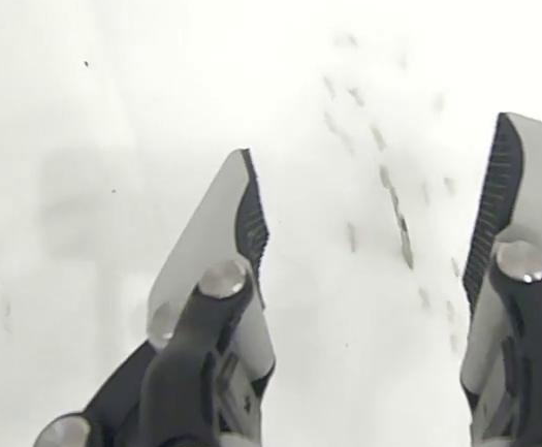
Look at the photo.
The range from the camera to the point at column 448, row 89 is 16.5 centimeters.
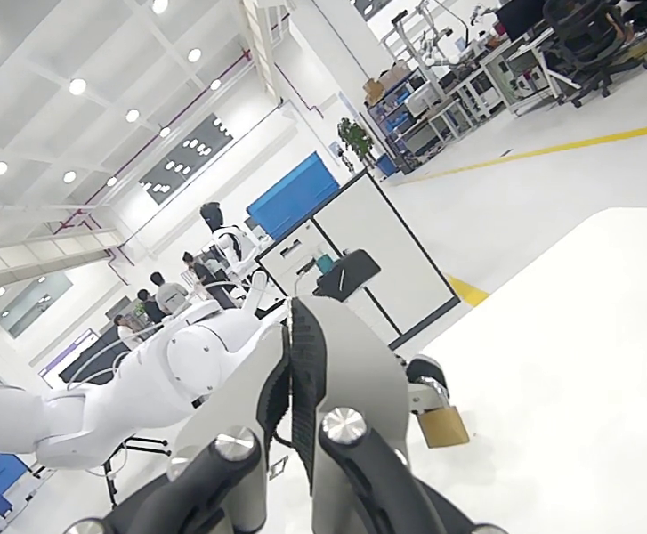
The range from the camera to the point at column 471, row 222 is 356.1 centimeters.
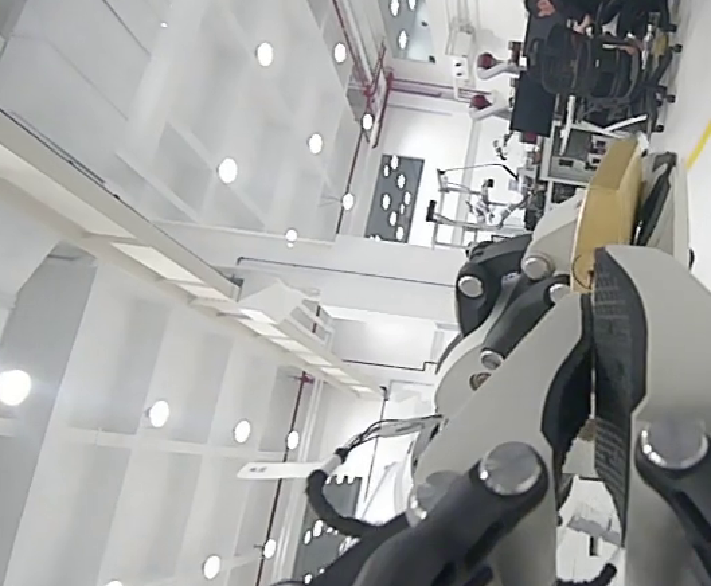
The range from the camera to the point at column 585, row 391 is 11.2 centimeters.
